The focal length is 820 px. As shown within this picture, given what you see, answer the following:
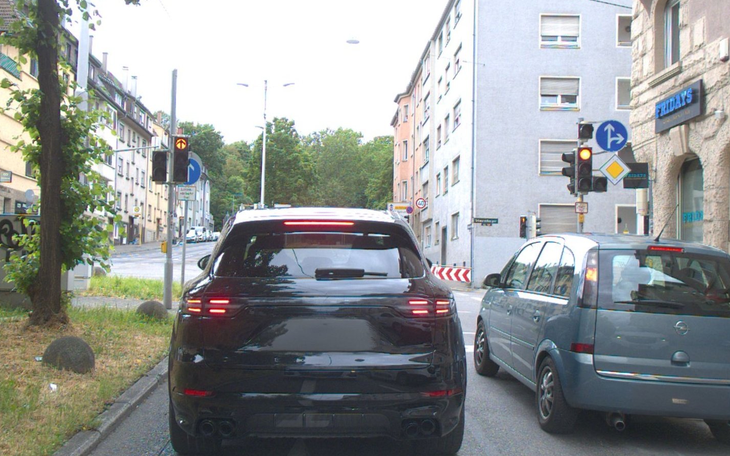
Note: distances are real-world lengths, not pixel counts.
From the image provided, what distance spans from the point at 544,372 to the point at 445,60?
41.2m

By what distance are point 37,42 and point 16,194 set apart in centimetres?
4180

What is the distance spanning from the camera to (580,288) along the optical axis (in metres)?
6.58

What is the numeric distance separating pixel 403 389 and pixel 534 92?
110ft

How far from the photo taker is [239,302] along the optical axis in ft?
16.4

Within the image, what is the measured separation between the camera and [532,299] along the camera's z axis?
7561 millimetres

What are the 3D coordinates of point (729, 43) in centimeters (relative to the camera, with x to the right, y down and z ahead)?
(615, -297, 1422)

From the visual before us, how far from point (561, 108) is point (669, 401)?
3206 centimetres

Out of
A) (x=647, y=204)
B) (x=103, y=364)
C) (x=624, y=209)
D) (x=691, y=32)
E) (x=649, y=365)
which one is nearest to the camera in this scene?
(x=649, y=365)

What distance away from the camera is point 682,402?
623 cm

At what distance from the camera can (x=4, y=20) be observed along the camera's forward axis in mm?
9296

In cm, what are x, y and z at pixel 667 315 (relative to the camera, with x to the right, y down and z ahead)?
(226, 62, 628)

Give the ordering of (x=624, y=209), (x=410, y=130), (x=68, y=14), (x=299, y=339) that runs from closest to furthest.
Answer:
(x=299, y=339) < (x=68, y=14) < (x=624, y=209) < (x=410, y=130)

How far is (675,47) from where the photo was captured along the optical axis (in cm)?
1718

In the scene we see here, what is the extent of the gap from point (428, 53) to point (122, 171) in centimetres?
3387

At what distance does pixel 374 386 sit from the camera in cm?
483

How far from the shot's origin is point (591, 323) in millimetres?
6354

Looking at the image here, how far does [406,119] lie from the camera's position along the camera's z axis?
65619 mm

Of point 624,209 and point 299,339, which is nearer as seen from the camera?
point 299,339

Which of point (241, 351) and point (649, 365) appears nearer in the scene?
point (241, 351)

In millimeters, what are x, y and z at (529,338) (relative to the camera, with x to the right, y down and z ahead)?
(1445, 927, 7351)

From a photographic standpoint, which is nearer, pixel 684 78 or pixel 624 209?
pixel 684 78

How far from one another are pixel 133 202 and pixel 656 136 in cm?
6708
